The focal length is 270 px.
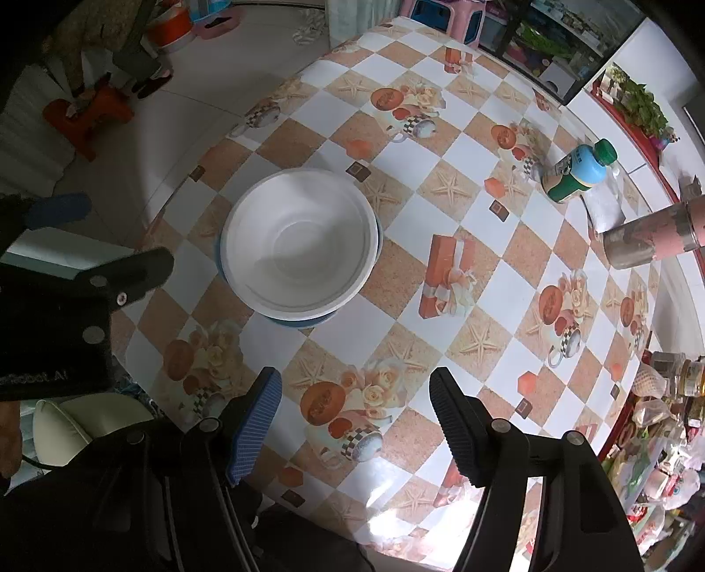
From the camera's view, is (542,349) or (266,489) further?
(542,349)

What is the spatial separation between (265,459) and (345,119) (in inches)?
16.47

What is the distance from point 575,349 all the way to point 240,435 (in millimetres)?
392

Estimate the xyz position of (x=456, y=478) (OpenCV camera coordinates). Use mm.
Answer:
(123, 216, 261)

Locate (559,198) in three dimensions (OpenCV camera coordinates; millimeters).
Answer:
(280, -141, 274)

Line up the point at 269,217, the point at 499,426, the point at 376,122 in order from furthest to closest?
the point at 376,122, the point at 269,217, the point at 499,426

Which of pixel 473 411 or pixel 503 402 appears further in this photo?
pixel 503 402

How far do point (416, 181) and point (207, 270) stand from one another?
0.843ft

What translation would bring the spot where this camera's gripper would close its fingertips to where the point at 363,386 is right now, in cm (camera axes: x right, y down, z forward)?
(0.7, 5.2, 13.8)

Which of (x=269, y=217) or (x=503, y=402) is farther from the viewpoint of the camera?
(x=503, y=402)

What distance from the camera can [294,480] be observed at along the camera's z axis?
256 millimetres

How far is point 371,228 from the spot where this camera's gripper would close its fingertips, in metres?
0.126

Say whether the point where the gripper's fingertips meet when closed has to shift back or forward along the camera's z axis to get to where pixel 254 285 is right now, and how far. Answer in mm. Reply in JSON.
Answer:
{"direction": "forward", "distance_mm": 88}

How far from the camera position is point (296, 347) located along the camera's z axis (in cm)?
26.9

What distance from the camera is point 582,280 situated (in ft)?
0.926

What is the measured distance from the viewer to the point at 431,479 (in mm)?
260

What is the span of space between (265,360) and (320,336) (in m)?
0.064

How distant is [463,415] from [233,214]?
0.222 m

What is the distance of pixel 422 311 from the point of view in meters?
0.275

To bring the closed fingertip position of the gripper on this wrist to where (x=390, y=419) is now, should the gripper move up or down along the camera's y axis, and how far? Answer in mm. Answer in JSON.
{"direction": "down", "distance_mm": 89}

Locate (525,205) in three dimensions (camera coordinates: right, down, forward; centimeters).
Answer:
(22.2, -12.4, 28.8)

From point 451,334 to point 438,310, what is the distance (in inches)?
1.16

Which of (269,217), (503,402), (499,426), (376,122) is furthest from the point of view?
(376,122)

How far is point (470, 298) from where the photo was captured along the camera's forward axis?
277 millimetres

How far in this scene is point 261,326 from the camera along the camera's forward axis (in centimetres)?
26.9

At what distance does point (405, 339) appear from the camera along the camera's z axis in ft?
0.893

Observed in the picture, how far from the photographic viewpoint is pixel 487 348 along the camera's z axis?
0.273 metres
